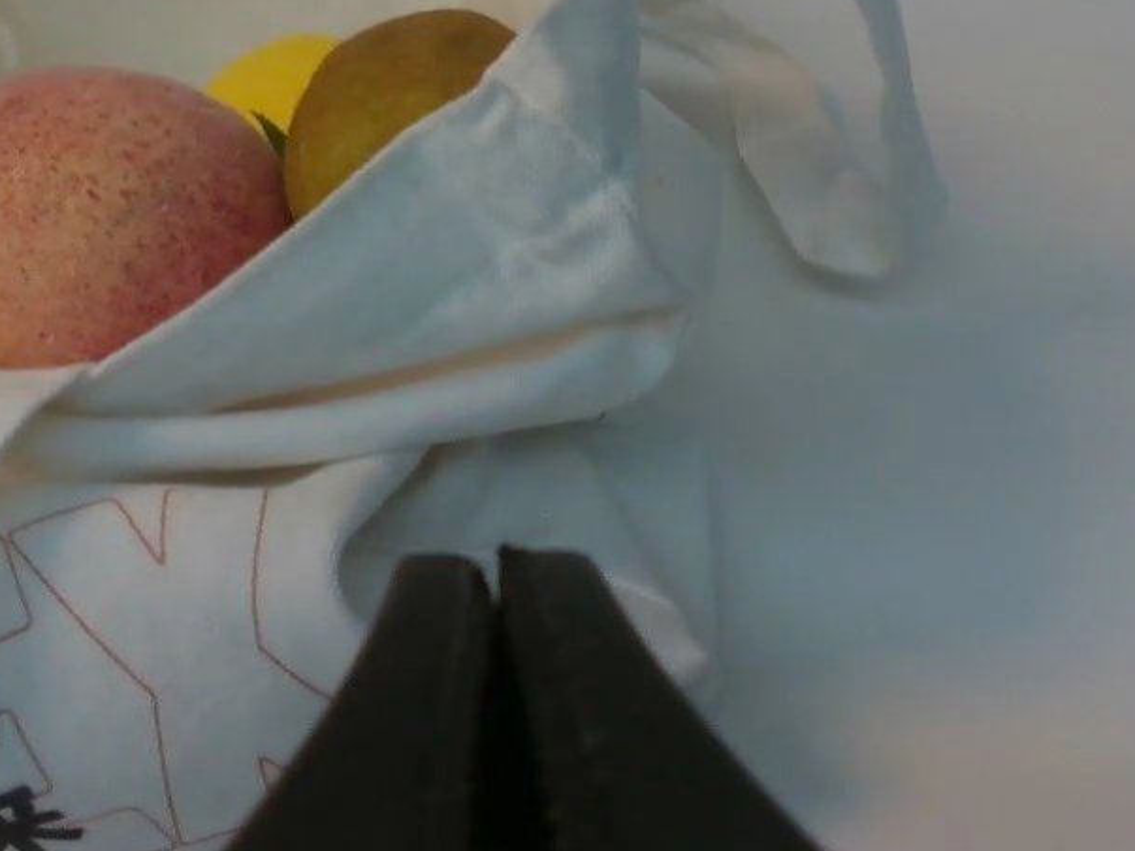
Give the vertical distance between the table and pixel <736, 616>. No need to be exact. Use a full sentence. Pixel <736, 616> is 0 centimeters above the table.
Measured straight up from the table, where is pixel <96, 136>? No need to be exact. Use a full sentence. Measured up from the table, pixel <96, 136> is at 10 centimeters.
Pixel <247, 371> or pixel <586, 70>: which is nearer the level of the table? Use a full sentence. The one that's lower is pixel <247, 371>.
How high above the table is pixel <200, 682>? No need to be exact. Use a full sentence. Relative to the table, the height of pixel <200, 682> is 6 centimeters.
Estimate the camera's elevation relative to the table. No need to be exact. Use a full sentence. The camera is 25 centimeters above the table.
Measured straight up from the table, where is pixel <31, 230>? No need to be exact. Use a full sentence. Pixel <31, 230> is 9 centimeters above the table.
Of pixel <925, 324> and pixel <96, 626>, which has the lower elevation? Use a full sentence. Of pixel <925, 324> and pixel <96, 626>, pixel <925, 324> is lower.
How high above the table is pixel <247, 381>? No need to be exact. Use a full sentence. Measured up from the table, pixel <247, 381> is at 8 centimeters.
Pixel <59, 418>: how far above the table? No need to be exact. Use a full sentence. Relative to the table, the height of pixel <59, 418> is 8 centimeters.
